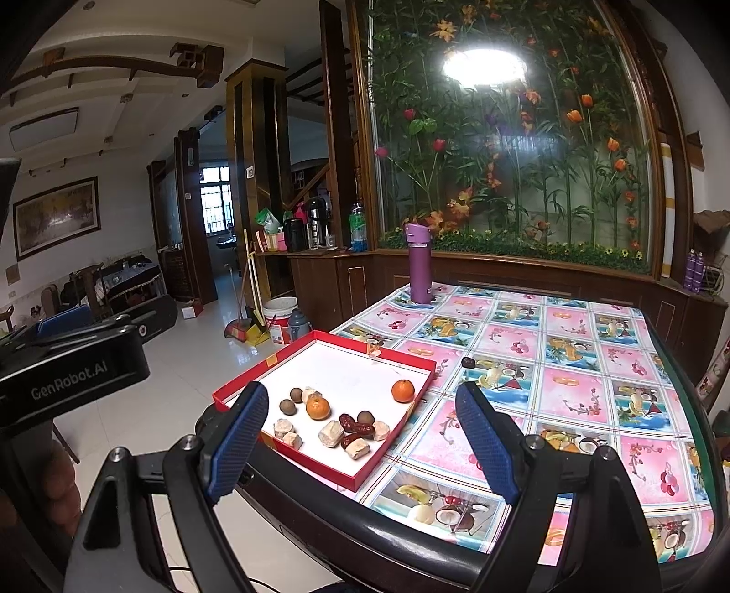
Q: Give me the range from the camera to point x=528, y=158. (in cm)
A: 114.6 centimetres.
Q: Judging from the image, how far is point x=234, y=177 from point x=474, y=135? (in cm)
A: About 197.5 centimetres apart.
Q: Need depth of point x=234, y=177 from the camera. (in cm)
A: Depth: 212.5 centimetres.
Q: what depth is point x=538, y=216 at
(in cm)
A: 124.9 centimetres, roughly.
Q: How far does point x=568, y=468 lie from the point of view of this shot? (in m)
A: Somewhere near 0.060 metres.
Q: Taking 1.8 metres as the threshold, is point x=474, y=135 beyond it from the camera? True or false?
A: false
